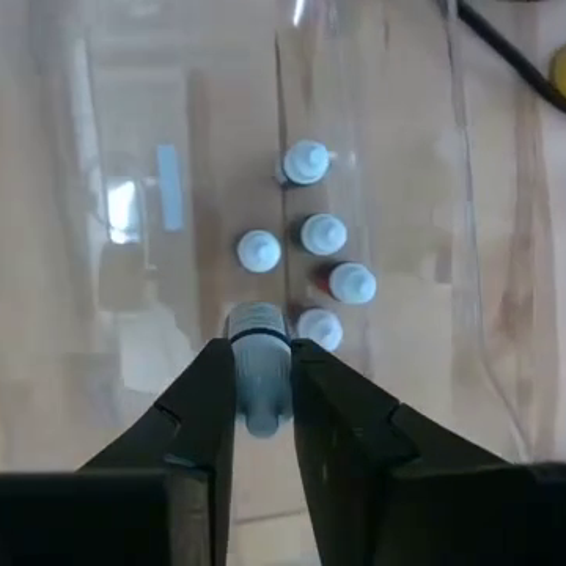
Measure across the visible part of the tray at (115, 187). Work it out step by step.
Real size ≈ 20.6 cm
Edge pixels: (62, 228), (475, 228)
Apparent size = 475 - 62 = 413 px
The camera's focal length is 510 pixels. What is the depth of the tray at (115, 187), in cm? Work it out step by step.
Distance from the camera = focal length * real size / apparent size = 510 * 20.6 / 413 = 25.4 cm
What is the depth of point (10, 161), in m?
0.241
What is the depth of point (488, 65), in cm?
25.0
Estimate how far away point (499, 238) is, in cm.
26.1
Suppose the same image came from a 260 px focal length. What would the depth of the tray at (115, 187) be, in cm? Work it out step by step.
Distance from the camera = focal length * real size / apparent size = 260 * 20.6 / 413 = 13.0 cm
